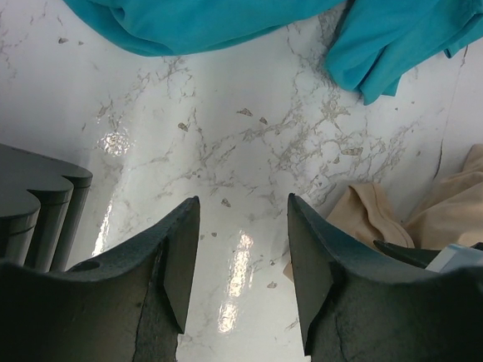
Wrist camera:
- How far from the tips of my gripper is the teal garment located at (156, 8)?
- It measures 18.8 cm.
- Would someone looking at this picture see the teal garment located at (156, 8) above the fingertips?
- Yes.
